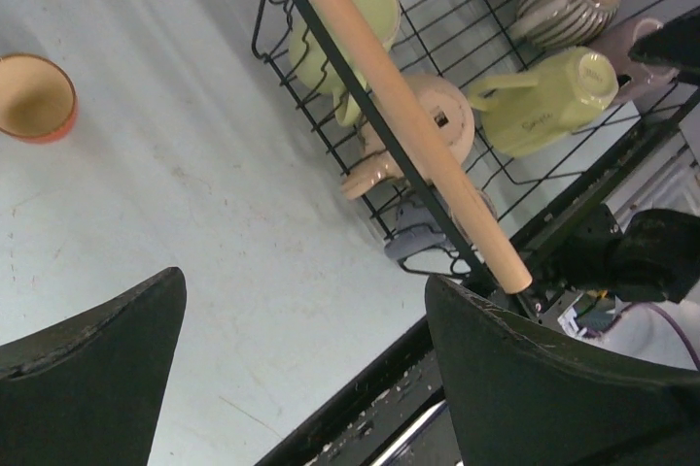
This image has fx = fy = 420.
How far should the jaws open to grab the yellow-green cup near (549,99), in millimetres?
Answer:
roughly 74 mm
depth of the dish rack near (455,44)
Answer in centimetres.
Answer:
That's 49.1 cm.
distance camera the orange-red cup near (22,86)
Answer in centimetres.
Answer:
That's 32.9 cm.
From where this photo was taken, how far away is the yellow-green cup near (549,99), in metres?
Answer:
Depth: 0.402 m.
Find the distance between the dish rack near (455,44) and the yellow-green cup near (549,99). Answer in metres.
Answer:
Around 0.143 m, point to point.
